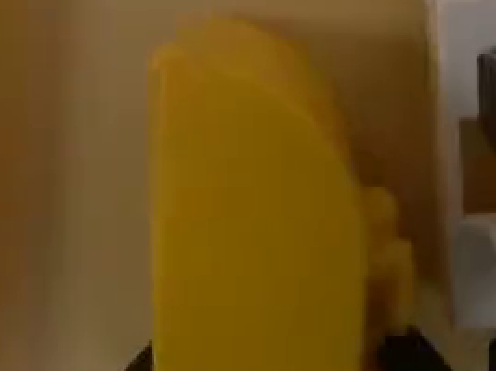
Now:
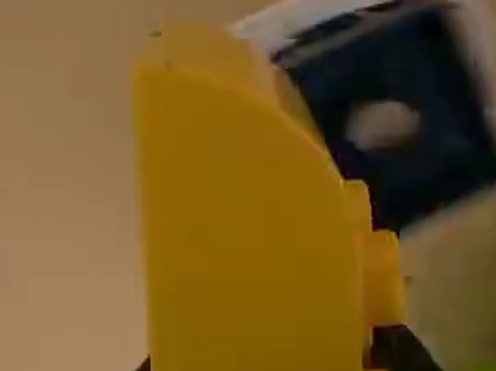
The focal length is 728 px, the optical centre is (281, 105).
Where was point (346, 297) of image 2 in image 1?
moved
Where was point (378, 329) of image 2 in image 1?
on the gripper
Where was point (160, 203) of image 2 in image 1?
moved
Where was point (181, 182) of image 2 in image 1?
moved
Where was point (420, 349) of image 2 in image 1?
on the gripper
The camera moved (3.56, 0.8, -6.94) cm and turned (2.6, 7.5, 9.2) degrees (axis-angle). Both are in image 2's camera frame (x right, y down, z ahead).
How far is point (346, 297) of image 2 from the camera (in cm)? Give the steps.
In image 1: it moved, so can't triangulate
Estimated depth: about 6.8 cm
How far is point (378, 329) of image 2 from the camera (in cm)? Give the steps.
In image 1: it moves with the camera, so can't triangulate
Estimated depth: about 9.0 cm
